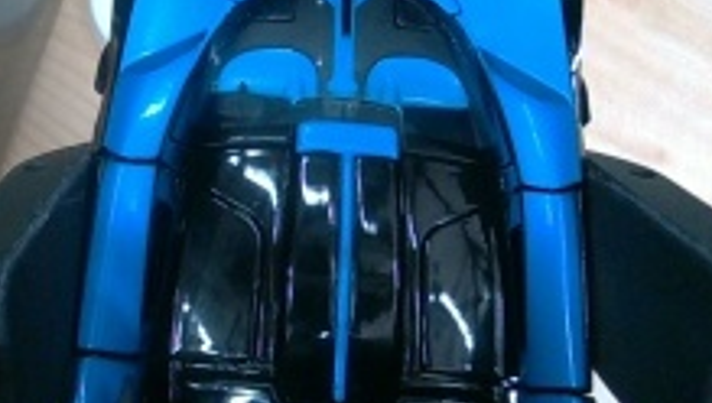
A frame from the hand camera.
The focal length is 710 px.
Range to the point at column 616, row 284? Round it. Write numbers in words.
Nine centimetres
What distance is there between the point at column 411, row 261 and the point at column 450, row 89? Round it. Write numbers in words.
Two centimetres
What's the depth to the point at column 450, row 89? Round it. Write numbers in words.
Nine centimetres
How much is the distance from the point at column 193, row 27 to the point at column 424, row 167? Round it. Write numbers in words.
Three centimetres
Estimate depth: the point at column 424, row 167. Round it. Write numbers in words.
Eight centimetres
Let me know the depth of the point at column 525, row 274. Round it. Write numbers in words.
Eight centimetres
How far do you reckon the point at column 492, row 388 is from the point at column 616, row 284? Round it. Write numbers in words.
Two centimetres
